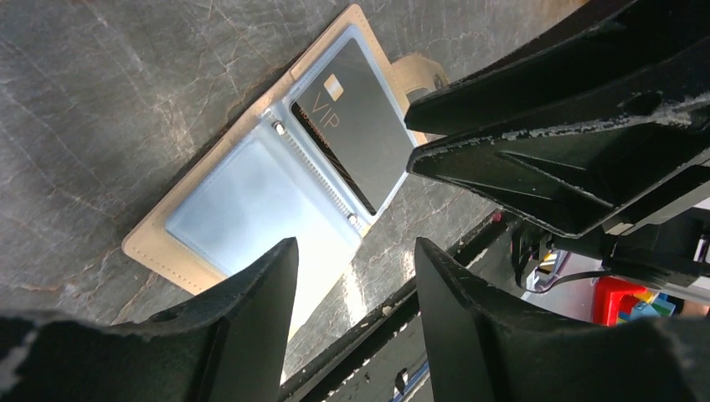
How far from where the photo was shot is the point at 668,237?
34.6 centimetres

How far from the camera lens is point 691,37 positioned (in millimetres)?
124

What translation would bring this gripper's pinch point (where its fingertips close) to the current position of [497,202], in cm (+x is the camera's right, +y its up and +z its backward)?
(6.0, 1.8, -0.5)

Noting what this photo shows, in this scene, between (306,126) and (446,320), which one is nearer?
(446,320)

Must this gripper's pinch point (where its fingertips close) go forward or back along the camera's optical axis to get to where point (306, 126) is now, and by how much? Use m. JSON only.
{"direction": "forward", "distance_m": 0.024}

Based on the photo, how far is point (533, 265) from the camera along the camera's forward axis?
1.414 feet

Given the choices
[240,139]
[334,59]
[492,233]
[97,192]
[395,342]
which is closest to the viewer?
[97,192]

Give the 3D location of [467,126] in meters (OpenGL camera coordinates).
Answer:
(0.050, 0.036, -0.169)

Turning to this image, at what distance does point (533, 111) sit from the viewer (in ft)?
0.42

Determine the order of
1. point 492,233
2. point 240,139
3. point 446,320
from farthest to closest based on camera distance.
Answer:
1. point 492,233
2. point 240,139
3. point 446,320

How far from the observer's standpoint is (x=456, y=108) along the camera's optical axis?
0.16 m

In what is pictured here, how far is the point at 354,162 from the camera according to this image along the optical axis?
7.83 inches

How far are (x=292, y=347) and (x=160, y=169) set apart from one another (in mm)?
124

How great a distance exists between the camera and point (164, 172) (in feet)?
0.47

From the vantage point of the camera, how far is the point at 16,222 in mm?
115

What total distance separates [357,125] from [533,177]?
0.302ft

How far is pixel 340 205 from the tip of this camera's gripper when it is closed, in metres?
0.06

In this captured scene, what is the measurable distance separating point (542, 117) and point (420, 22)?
133mm

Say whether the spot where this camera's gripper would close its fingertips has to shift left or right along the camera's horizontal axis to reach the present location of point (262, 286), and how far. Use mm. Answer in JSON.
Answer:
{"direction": "left", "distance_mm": 23}

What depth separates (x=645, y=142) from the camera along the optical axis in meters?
0.13

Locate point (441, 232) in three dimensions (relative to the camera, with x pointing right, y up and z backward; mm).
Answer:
(65, -24, -292)

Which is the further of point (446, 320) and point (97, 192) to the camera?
point (97, 192)

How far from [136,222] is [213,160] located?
3.8 centimetres

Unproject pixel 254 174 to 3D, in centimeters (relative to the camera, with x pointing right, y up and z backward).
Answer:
(-4.8, 1.3, -16.3)

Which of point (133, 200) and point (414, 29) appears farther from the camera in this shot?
point (414, 29)

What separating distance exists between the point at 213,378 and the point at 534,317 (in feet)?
0.20

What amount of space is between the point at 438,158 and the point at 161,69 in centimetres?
11.0
